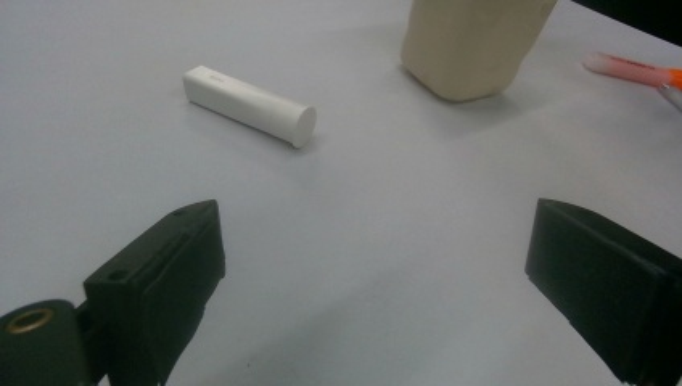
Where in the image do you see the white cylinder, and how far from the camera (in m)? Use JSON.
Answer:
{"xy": [248, 105], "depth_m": 0.210}

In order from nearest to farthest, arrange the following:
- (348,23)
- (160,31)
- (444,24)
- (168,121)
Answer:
(168,121), (444,24), (160,31), (348,23)

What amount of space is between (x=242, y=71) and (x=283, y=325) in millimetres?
204

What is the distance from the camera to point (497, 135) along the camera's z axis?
258 millimetres

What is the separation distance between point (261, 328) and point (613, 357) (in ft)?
0.367

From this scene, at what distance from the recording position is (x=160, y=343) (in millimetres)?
63

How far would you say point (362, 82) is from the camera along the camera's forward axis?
0.931ft

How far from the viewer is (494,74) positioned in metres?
0.268

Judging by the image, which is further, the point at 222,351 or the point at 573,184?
the point at 573,184

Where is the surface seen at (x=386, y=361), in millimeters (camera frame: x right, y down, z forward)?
(18, 66, 135)

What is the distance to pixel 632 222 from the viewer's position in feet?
0.696

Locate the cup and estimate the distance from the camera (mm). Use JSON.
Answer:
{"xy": [475, 44], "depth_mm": 238}

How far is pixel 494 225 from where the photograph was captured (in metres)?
0.194

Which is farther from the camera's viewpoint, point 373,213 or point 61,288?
point 373,213

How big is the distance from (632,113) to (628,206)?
0.481ft

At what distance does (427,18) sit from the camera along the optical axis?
257 millimetres

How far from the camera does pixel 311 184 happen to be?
196 millimetres

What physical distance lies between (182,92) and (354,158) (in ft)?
0.424

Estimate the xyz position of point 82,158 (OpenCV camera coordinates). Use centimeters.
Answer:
(-13.9, -1.8, 18.6)
